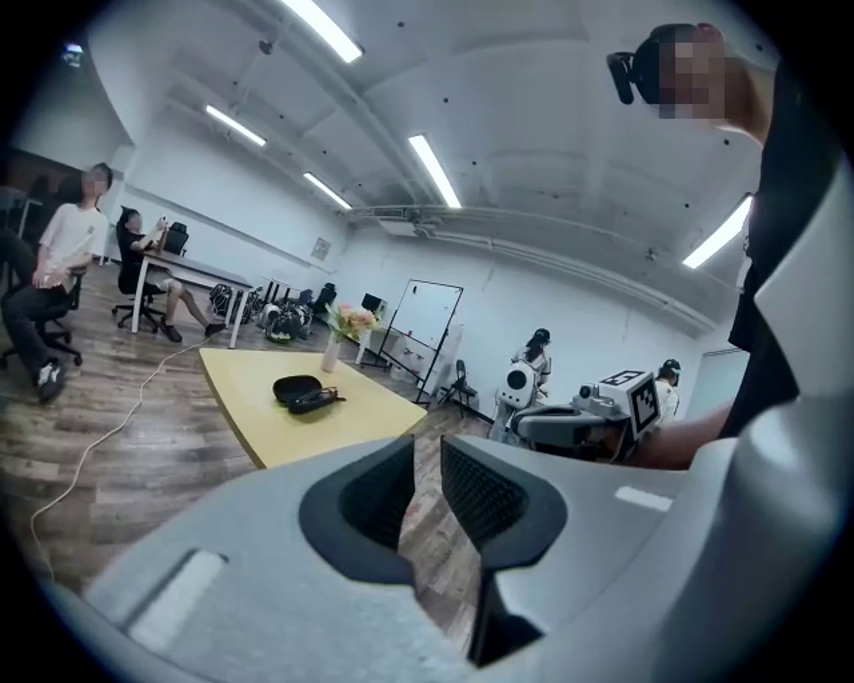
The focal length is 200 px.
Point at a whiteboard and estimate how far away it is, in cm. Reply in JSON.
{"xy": [429, 304], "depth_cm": 302.9}
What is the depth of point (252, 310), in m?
3.253
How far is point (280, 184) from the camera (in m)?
3.457
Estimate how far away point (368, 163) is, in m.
3.118
